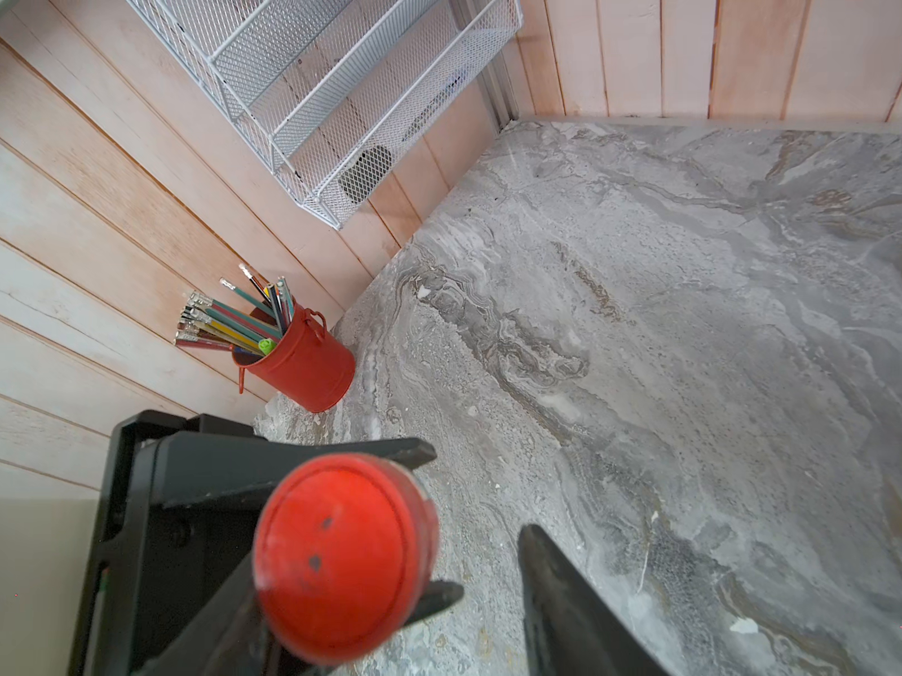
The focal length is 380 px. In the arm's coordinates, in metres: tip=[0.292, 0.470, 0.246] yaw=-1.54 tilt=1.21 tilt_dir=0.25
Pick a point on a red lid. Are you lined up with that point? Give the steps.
Red lid: pixel (337, 583)
Where the gripper would land if lowered vertically: (586, 624)
Offset right in the image ≈ 0.006 m (measured in the arm's xy plane; from this camera angle, the point appears left of the landing spot)
Offset up in the image ≈ -0.012 m (measured in the arm's xy plane; from this camera angle, the point appears above the landing spot)
Image right, in the arm's axes = (cos(yaw), sin(yaw)) = (cos(-1.54), sin(-1.54)) = (0.031, -1.000)
Image up, in the arm's axes = (-sin(yaw), cos(yaw)) = (1.000, 0.031)
Move = offset right * image right + offset up * image up = 0.006 * (0.031, -1.000) + (-0.012) * (1.000, 0.031) = (-0.012, -0.006) m
New position = tip + move = (0.292, 0.470) + (-0.012, -0.006) = (0.280, 0.464) m
Distance to move = sqrt((-0.012)^2 + (-0.006)^2) = 0.013 m
Lined up (within 0.02 m)? 0.013 < 0.02, so yes
